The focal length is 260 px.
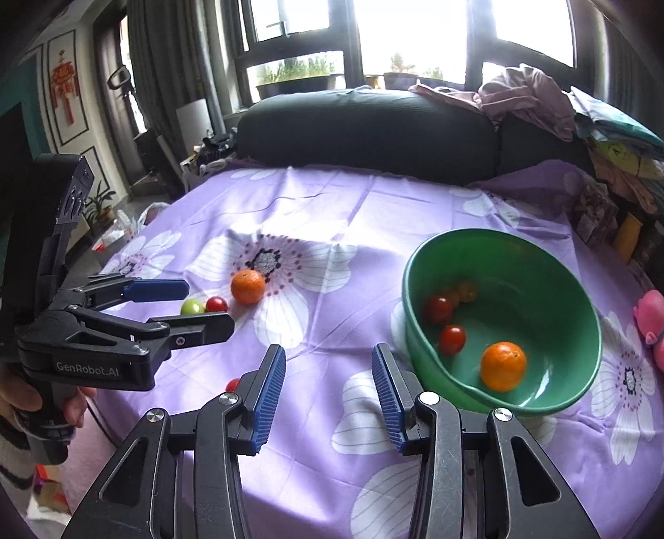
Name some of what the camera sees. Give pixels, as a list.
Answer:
- striped sleeve [14, 456]

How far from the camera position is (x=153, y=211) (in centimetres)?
67.4

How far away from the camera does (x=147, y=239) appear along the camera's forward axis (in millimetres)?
446

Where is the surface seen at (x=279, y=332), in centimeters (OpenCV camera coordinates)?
(-5.3, 5.0, 26.2)

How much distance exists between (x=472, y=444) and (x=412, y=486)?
110mm

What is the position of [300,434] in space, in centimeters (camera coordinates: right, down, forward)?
(-2.4, 11.7, 17.5)

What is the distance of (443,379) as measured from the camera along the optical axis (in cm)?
14.3

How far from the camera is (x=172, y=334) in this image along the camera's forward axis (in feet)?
0.36

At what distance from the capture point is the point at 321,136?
1.930 ft

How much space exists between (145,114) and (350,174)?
1.51m

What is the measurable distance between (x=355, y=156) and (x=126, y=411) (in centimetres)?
66.0

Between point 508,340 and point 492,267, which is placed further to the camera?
point 492,267

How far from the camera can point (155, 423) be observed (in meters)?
0.06

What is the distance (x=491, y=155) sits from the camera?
0.46 metres

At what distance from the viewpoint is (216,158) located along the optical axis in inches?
27.26

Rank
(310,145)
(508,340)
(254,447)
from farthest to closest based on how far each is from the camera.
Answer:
1. (310,145)
2. (508,340)
3. (254,447)

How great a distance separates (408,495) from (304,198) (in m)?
0.48

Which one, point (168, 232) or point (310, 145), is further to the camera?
point (310, 145)
